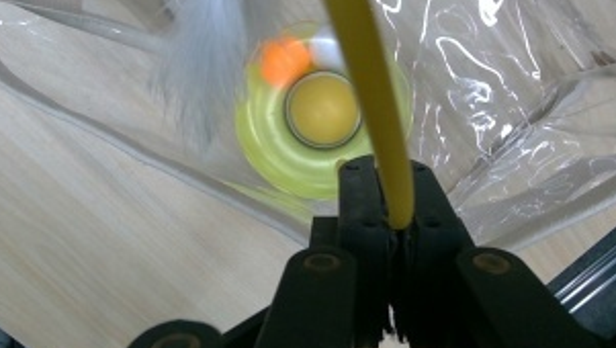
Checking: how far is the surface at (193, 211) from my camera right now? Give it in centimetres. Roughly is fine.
It's roughly 32 centimetres from the lens.
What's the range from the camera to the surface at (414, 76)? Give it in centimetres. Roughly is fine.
About 31 centimetres from the camera.
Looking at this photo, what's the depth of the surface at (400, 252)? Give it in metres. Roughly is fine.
The depth is 0.08 metres.
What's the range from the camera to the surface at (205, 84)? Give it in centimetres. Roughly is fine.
I'd say 30 centimetres.
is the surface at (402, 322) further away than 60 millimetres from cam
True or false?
True
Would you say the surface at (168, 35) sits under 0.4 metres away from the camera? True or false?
True
